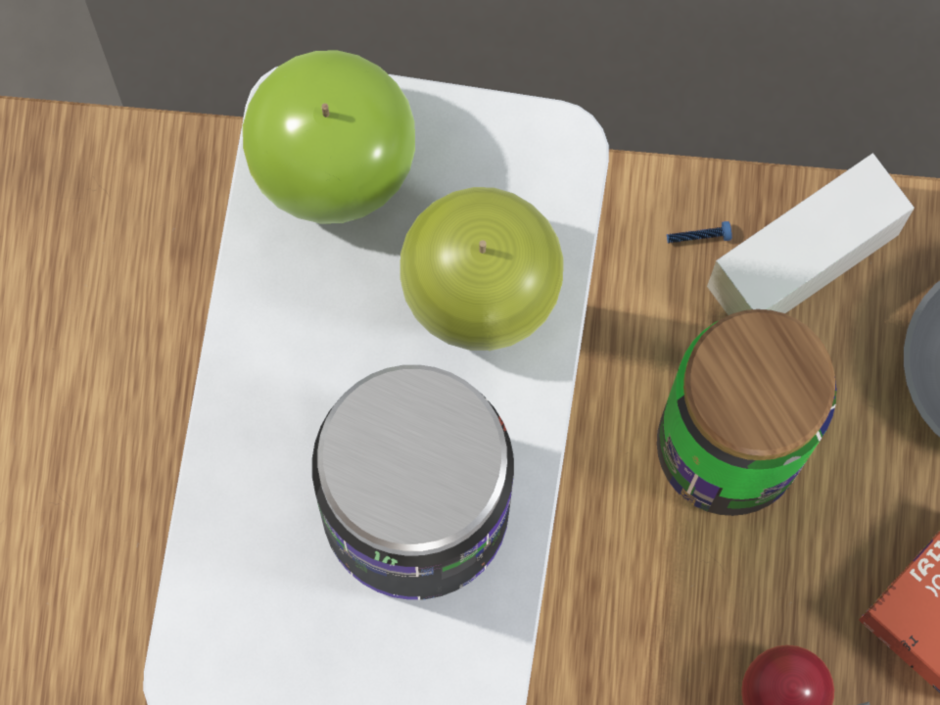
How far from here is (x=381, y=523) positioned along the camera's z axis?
3.448 feet

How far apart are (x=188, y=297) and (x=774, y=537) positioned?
0.998 ft

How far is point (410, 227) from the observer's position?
3.796 ft

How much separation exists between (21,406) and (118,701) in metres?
0.150

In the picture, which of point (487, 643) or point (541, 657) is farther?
point (541, 657)

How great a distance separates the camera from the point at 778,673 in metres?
1.384

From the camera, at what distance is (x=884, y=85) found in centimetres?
206.1

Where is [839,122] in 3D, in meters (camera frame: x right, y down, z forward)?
(0.263, -0.164, 2.153)

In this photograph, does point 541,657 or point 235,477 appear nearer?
point 235,477

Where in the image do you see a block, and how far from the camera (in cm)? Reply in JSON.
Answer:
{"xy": [813, 242], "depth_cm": 141.6}

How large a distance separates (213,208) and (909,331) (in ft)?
1.117

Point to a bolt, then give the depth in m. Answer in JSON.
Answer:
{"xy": [702, 234], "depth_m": 1.464}

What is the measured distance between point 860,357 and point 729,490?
12.8 cm

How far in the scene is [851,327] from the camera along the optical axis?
1.461m

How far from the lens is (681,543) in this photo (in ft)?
4.716

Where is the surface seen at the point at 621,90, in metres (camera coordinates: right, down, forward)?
(0.106, -0.184, 2.124)

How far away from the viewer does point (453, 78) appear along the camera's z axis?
2132mm

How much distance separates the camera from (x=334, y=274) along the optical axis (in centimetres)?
118.7

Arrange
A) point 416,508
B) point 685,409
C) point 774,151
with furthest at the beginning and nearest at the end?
point 774,151 → point 685,409 → point 416,508
